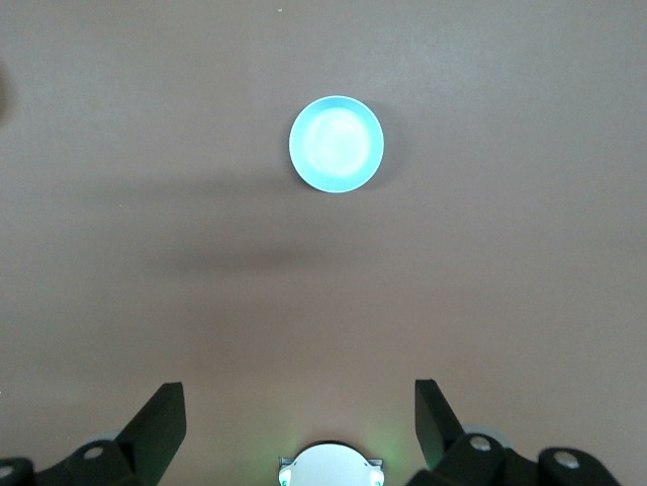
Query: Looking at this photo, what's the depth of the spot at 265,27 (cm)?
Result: 48.9
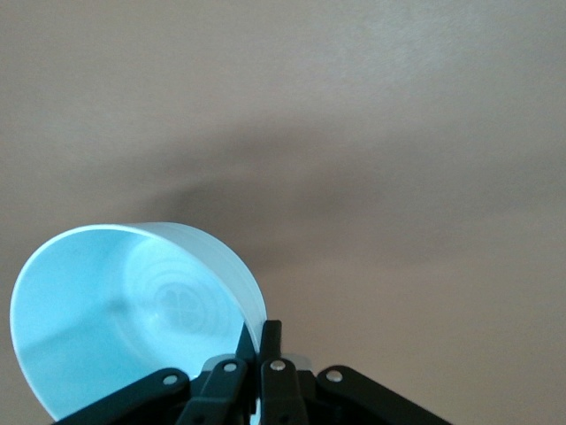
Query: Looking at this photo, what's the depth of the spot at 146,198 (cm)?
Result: 31.6
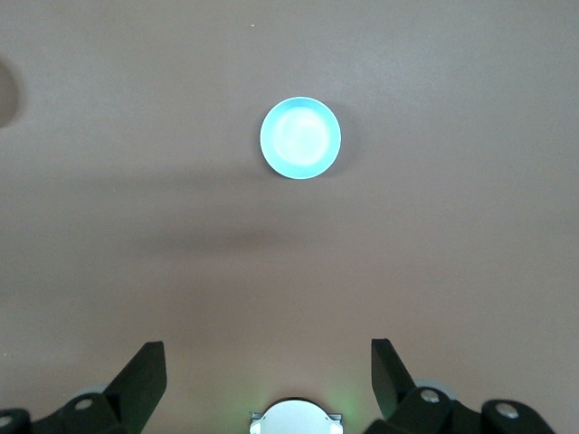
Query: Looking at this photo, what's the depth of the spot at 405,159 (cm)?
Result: 55.4
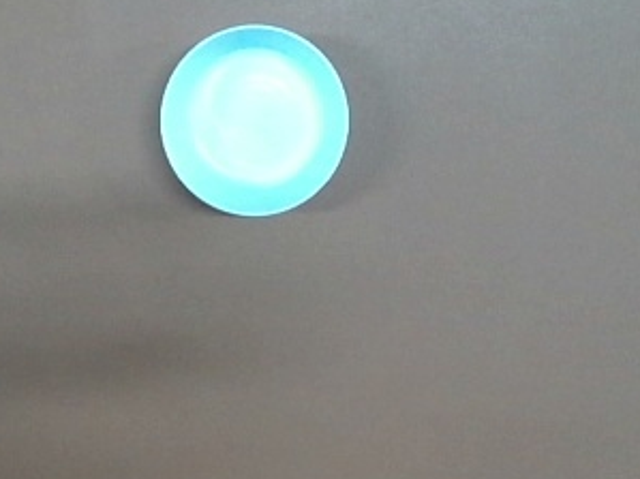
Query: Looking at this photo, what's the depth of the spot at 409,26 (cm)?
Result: 56.1
